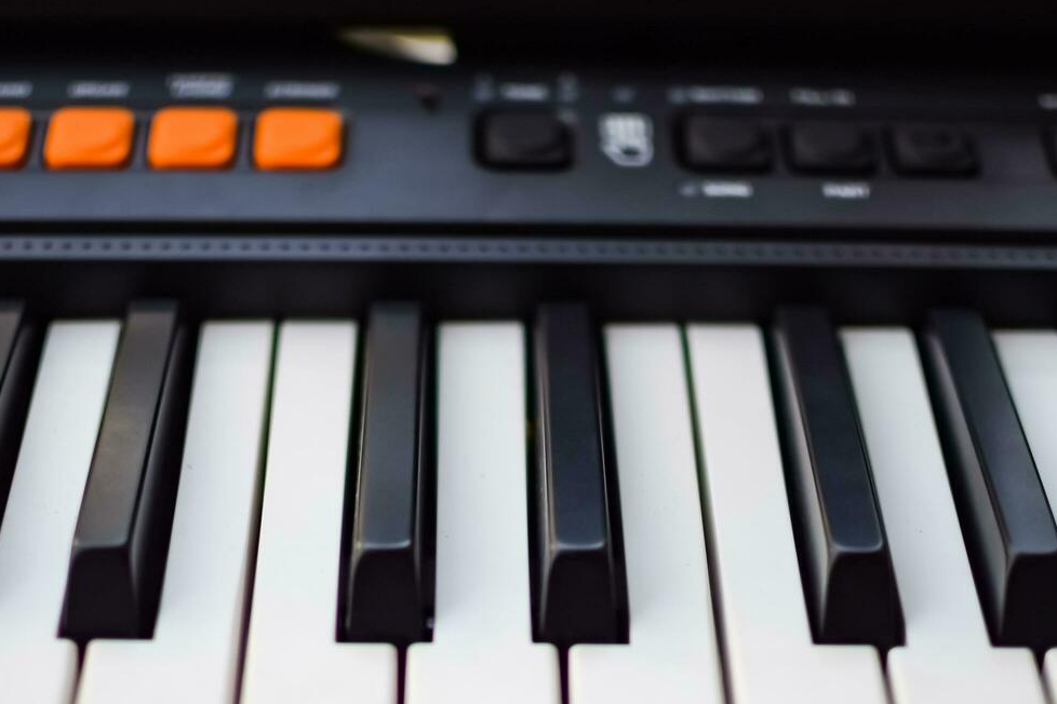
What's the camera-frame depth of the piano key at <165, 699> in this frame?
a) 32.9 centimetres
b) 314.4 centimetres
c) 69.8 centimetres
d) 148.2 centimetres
a)
